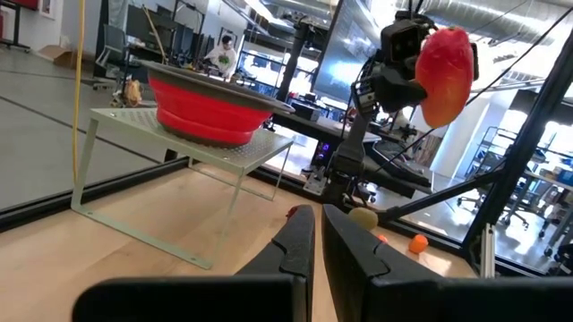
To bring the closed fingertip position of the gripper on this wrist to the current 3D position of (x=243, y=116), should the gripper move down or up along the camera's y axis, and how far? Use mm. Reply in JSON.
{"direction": "up", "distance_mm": 80}

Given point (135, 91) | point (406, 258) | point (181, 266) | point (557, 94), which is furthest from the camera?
point (135, 91)

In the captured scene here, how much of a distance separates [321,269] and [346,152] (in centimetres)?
34.9

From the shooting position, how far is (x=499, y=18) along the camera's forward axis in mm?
3967

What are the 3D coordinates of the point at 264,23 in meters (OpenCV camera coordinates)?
(-0.376, -2.180, 4.485)

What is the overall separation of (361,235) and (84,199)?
484 mm

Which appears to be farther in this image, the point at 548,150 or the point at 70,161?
the point at 548,150

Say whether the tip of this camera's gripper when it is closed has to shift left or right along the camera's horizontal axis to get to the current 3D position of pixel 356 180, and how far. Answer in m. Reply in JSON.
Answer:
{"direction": "right", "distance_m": 0.169}

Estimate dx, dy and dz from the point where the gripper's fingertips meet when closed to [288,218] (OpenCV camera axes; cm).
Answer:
(-1.0, 9.3, 48.3)

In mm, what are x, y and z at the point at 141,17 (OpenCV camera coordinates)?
(-1788, -1774, 3475)

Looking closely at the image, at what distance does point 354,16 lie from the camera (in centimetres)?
116.6

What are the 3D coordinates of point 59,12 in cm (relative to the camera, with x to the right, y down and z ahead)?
(-364.1, -240.1, 456.0)

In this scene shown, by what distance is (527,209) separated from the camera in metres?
4.157

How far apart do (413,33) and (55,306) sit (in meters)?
0.532

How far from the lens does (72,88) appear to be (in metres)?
4.296

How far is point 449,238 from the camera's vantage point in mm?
761

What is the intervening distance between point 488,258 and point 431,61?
543 mm

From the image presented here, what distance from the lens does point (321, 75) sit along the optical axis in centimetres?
112.3

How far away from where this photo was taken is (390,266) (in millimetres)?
62

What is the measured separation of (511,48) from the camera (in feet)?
13.473

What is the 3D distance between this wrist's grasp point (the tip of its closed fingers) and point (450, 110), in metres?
0.309

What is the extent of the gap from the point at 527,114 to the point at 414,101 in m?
0.480

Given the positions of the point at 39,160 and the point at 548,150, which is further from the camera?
the point at 548,150

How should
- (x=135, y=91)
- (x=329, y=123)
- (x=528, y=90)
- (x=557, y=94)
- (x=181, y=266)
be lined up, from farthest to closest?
(x=528, y=90), (x=135, y=91), (x=329, y=123), (x=557, y=94), (x=181, y=266)

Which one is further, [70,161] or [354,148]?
[70,161]

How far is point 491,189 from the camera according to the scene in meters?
0.681

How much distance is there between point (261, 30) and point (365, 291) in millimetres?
4878
